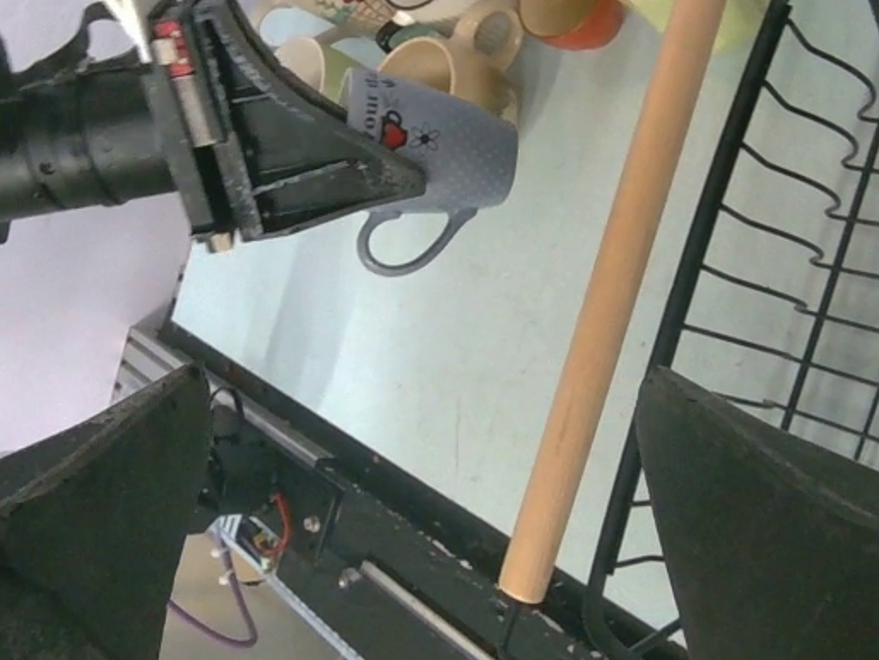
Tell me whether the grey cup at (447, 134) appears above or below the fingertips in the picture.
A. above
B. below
A
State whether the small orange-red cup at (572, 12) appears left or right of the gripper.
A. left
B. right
B
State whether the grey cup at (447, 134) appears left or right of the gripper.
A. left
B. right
B
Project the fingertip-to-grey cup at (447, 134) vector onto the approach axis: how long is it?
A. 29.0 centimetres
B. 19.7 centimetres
B
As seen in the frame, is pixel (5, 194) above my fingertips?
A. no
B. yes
B
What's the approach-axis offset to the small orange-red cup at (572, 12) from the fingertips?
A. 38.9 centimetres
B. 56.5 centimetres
A
